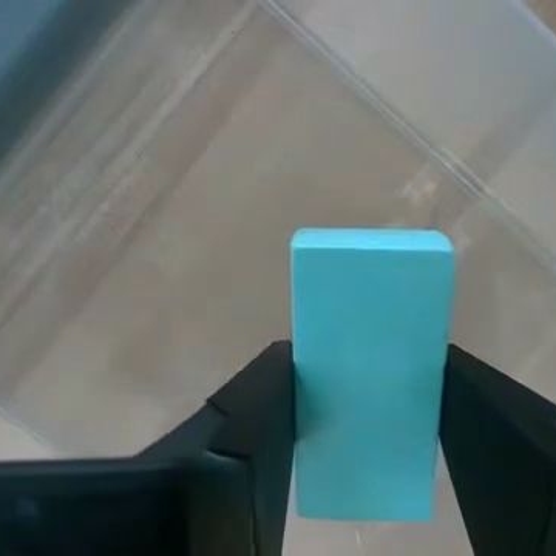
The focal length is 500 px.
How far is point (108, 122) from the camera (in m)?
0.12
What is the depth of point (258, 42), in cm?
11.6
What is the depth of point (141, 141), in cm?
11.7
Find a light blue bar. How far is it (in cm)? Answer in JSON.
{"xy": [368, 371], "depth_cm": 9.6}
